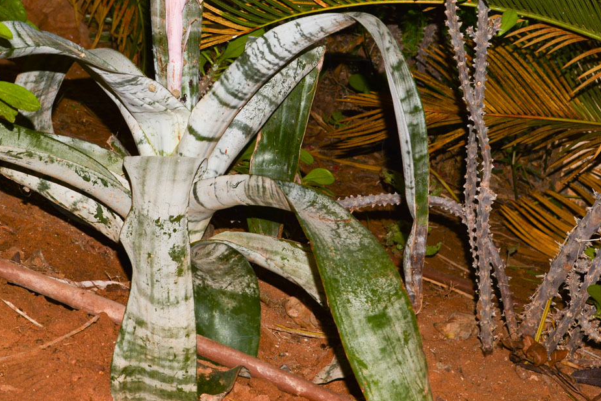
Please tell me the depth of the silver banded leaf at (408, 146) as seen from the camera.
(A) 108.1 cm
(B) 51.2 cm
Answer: A
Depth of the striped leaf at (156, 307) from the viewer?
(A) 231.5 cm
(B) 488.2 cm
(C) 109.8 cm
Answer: C
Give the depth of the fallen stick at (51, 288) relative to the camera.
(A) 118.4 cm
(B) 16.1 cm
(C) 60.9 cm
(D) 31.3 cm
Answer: A
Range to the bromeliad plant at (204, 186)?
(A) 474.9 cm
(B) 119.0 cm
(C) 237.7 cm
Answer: B
